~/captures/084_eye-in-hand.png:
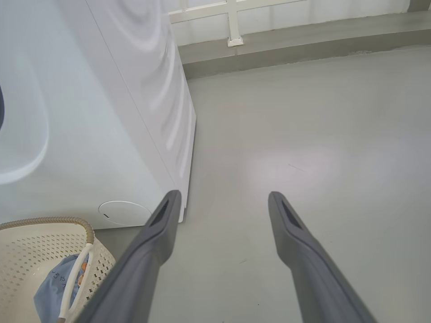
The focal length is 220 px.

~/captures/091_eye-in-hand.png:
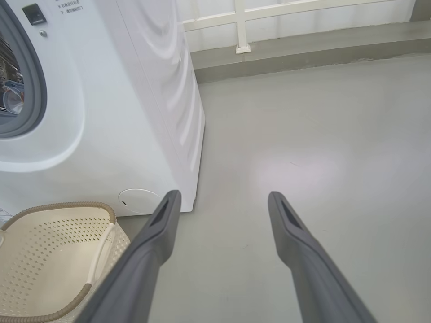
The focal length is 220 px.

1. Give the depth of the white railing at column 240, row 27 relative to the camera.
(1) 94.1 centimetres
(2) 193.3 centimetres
(1) 94.1 centimetres
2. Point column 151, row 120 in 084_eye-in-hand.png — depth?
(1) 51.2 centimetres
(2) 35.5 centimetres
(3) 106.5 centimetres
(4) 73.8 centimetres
(2) 35.5 centimetres
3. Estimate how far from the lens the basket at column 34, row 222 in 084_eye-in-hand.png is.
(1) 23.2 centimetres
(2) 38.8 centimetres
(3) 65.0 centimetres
(2) 38.8 centimetres
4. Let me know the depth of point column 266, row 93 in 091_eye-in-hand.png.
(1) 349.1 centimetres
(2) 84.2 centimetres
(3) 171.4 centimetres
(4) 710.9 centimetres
(2) 84.2 centimetres
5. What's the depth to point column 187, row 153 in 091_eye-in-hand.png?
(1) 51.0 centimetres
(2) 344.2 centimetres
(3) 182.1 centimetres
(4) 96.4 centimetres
(1) 51.0 centimetres
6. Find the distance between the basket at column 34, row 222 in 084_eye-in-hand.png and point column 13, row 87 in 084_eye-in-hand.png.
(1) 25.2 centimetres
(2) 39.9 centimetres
(1) 25.2 centimetres
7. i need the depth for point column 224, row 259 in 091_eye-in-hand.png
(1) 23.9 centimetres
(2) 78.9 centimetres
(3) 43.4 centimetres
(3) 43.4 centimetres
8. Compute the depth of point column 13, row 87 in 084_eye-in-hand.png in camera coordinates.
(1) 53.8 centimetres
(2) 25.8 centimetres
(2) 25.8 centimetres
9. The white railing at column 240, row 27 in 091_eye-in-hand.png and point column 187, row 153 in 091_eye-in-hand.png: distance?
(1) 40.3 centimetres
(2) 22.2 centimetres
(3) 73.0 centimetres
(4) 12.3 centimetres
(3) 73.0 centimetres
